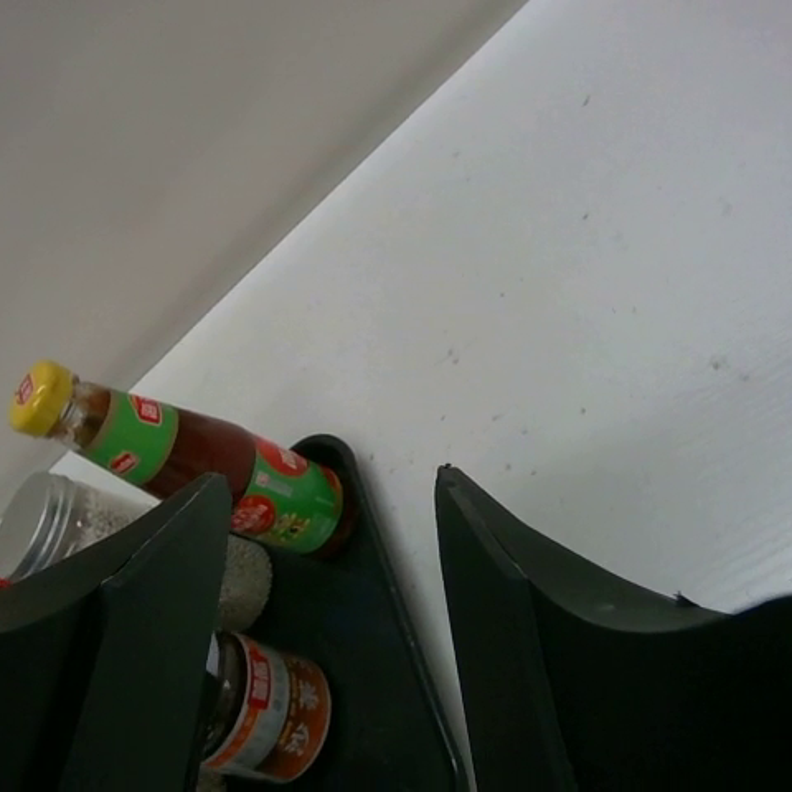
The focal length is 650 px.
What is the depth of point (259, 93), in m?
0.522
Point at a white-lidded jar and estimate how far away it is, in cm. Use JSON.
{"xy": [58, 515], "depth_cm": 31.5}
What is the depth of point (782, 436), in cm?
24.8
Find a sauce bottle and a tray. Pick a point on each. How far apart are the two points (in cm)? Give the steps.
Sauce bottle: at (154, 444), depth ≈ 29.5 cm
Tray: at (337, 611), depth ≈ 36.1 cm
Offset in the image plane ≈ 12.7 cm
Depth offset = 36.1 - 29.5 = 6.6 cm
Distance = √(offset in the image plane² + depth offset²) = √(12.7² + 6.6²) = 14.3 cm
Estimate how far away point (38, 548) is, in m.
0.309
